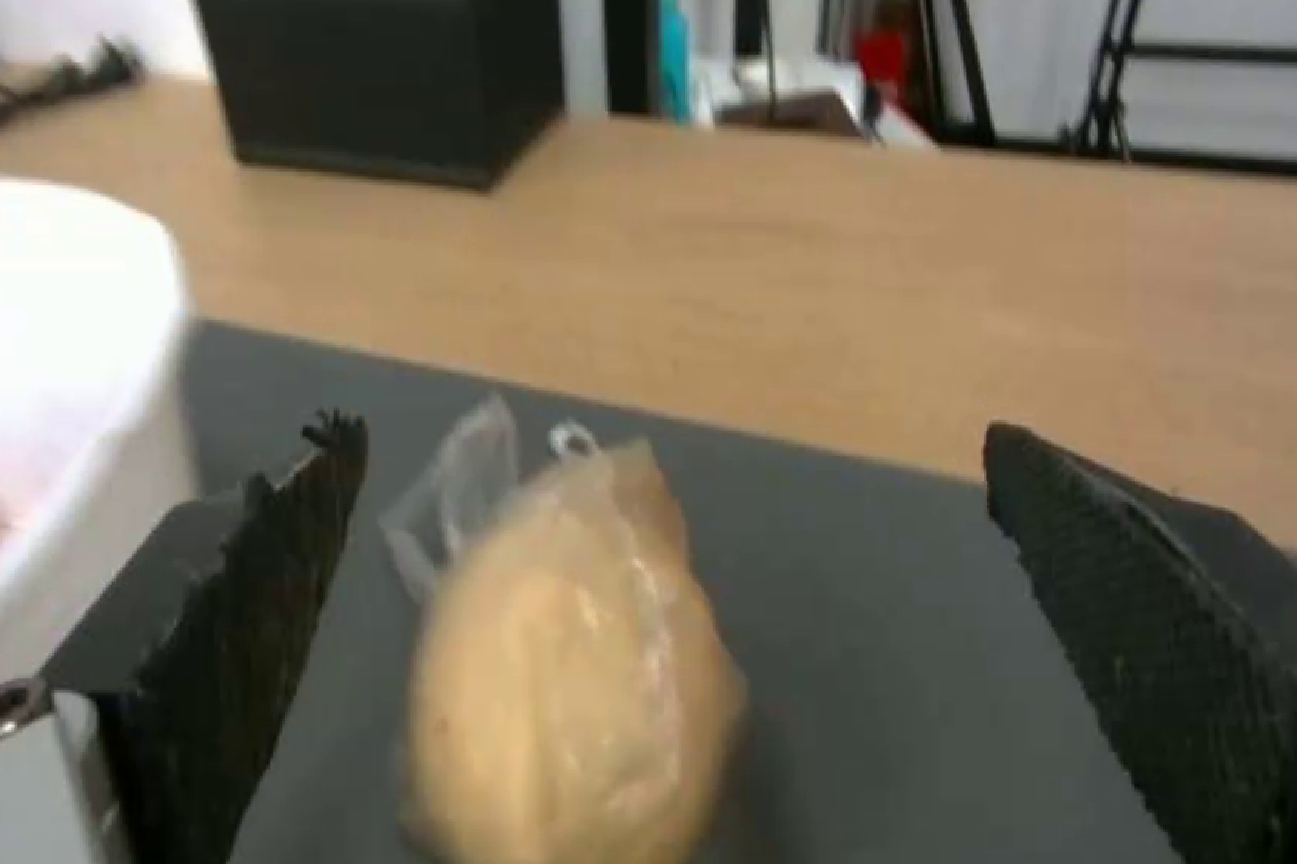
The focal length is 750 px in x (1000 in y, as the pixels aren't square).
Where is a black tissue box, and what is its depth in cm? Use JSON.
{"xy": [381, 45], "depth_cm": 43.1}
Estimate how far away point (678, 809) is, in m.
0.15
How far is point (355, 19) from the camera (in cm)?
42.9
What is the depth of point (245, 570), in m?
0.09
